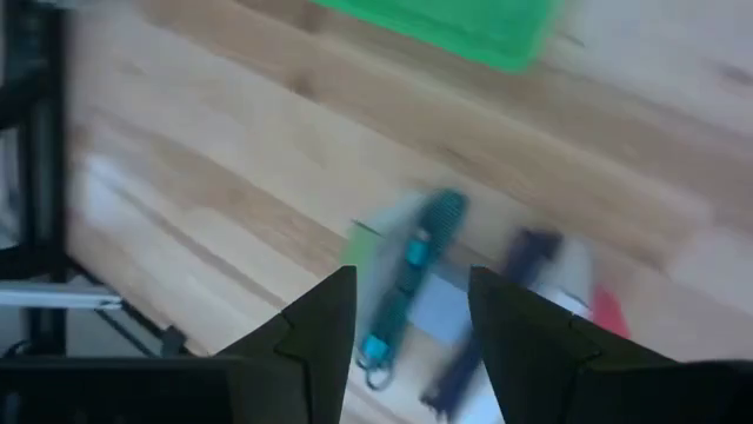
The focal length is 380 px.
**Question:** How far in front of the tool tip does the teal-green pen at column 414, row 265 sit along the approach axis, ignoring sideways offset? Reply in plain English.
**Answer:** About 139 mm.

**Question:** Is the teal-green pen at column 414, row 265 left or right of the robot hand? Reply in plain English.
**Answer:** Should be right.

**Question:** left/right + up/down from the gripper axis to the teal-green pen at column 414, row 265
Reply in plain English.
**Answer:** The gripper should go 15 mm to the right and 70 mm down.

